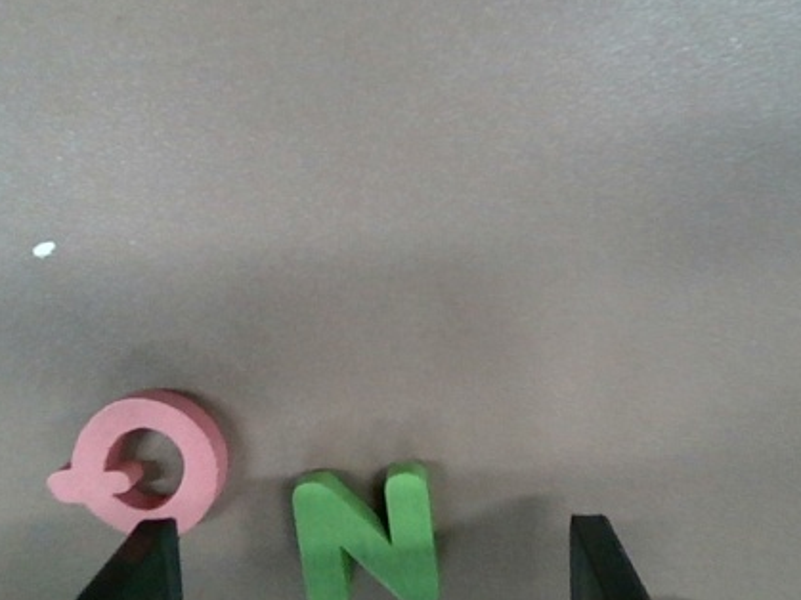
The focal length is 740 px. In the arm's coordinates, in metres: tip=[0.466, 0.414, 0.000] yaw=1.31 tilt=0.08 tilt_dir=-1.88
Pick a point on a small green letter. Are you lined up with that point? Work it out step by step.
Small green letter: at (339, 532)
Where the gripper would land: (374, 536)
Offset right in the picture ~ -0.008 m
Offset up in the picture ~ 0.002 m
Picture right, in the arm's axes = (cos(yaw), sin(yaw)) = (cos(1.31), sin(1.31)) = (0.258, 0.966)
Picture up, in the arm's axes = (-sin(yaw), cos(yaw)) = (-0.966, 0.258)
Move = offset right * picture right + offset up * picture up = -0.008 * (0.258, 0.966) + 0.002 * (-0.966, 0.258) = (-0.004, -0.007) m
New position = tip + move = (0.466, 0.414) + (-0.004, -0.007) = (0.462, 0.407) m
Distance to move = sqrt((-0.004)**2 + (-0.007)**2) = 0.008 m
Lined up (within 0.02 m)? 0.008 < 0.02, so yes
